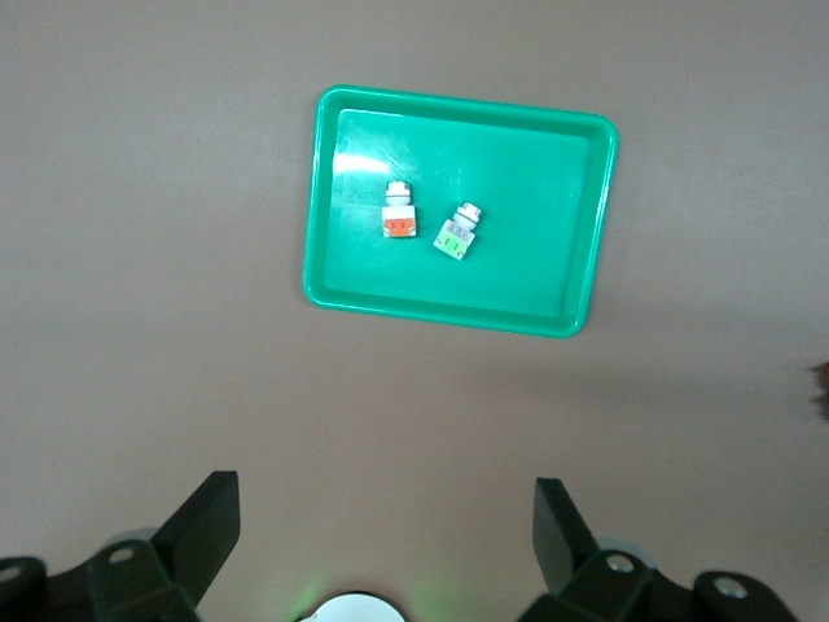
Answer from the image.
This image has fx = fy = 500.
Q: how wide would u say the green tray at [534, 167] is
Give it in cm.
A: ~33.5 centimeters
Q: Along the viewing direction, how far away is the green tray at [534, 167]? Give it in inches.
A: ~23.0 inches
